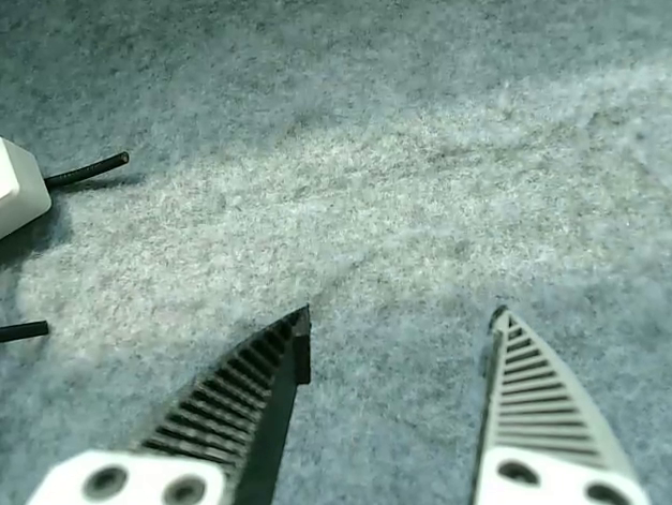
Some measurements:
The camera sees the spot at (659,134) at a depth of 17.1 cm.
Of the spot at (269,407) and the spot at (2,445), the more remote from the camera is the spot at (2,445).
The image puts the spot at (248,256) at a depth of 17.6 cm.
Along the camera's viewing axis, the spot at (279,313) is 16.6 cm out.
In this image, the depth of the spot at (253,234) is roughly 18.0 cm.
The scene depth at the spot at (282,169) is 19.0 cm.
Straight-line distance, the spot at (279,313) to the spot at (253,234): 3.3 cm.
